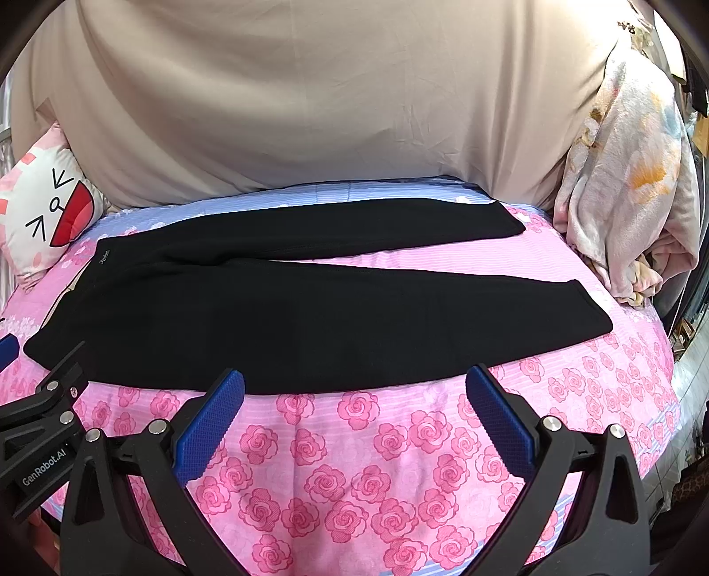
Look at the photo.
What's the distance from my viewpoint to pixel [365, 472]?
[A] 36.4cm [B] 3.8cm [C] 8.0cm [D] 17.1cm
D
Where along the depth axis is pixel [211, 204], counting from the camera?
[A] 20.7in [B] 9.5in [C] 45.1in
A
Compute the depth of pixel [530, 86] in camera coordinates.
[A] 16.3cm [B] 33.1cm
B
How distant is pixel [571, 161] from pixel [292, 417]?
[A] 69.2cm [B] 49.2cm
A
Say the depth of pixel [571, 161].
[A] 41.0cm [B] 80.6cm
A
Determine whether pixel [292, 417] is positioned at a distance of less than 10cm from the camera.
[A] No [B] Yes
A
